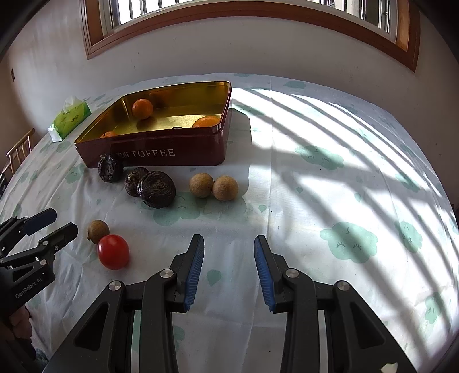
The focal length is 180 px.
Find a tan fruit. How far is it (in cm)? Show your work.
Position in the image: (225, 185)
Edge pixels: (212, 188), (237, 188)
Apparent size = 237 - 212 = 25 px
True size: about 2.3 cm
Distance = focal length * true size / apparent size = 180 * 2.3 / 25 = 16.6 cm
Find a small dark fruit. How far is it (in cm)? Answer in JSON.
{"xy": [110, 169], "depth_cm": 18.0}
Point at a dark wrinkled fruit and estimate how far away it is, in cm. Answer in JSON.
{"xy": [155, 188], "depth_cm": 15.7}
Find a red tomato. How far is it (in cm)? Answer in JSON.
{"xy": [112, 246], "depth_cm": 11.8}
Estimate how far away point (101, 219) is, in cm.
16.1
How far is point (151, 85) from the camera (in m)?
0.458
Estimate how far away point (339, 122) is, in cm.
27.7
